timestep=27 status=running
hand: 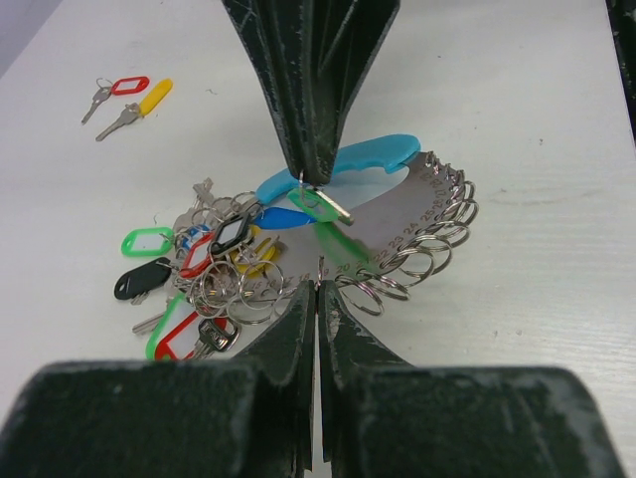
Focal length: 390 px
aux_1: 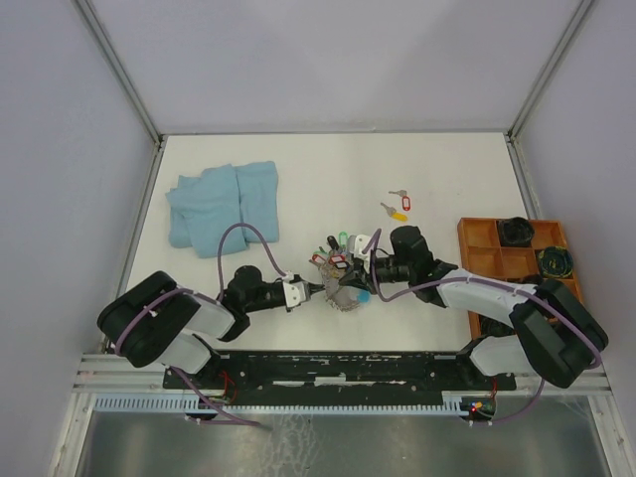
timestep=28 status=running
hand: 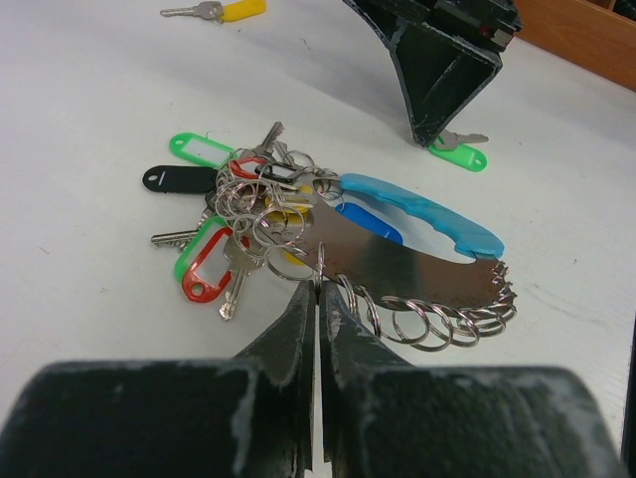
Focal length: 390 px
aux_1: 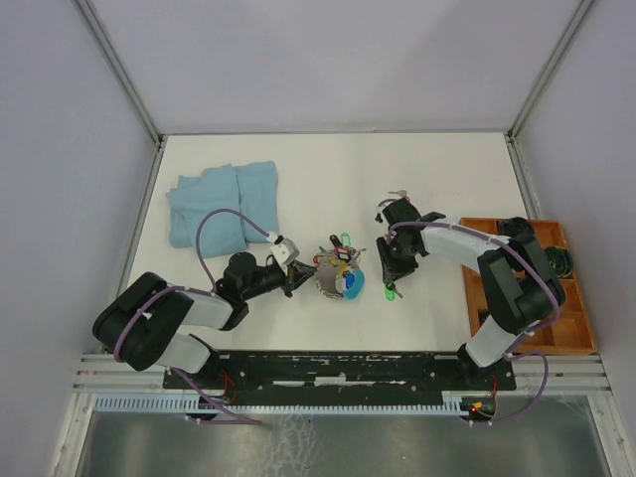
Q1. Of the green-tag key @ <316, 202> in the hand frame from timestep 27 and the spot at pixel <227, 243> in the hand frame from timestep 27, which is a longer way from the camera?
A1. The spot at pixel <227, 243> in the hand frame from timestep 27.

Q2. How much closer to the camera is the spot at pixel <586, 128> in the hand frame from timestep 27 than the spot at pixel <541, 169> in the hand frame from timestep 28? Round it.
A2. 8 centimetres.

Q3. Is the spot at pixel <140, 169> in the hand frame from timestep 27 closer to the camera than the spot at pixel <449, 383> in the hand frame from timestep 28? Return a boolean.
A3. False

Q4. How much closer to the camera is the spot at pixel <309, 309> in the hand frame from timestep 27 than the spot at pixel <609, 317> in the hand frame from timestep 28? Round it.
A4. 13 centimetres.

